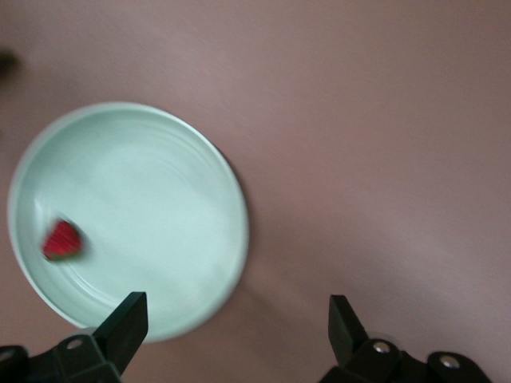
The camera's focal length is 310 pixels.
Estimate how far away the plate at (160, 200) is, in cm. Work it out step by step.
Physical span: about 20.2 cm
Opposite edges: (8, 193), (248, 246)
Span in the image = sqrt((248 - 8)^2 + (246 - 193)^2) = 246 px
Distance from the camera = focal length * physical span / span in the image = 310 * 20.2 / 246 = 25.5 cm
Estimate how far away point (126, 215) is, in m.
0.275
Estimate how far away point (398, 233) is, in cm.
27.1
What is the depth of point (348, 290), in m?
0.278
